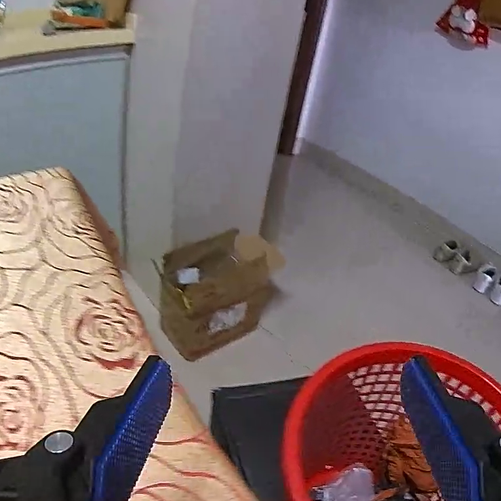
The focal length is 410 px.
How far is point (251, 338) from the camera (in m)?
1.188
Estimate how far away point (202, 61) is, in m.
0.771
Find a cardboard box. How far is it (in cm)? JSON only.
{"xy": [208, 313], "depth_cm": 101.5}
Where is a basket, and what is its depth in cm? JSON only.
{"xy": [343, 414], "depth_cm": 32.3}
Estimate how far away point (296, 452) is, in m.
0.220
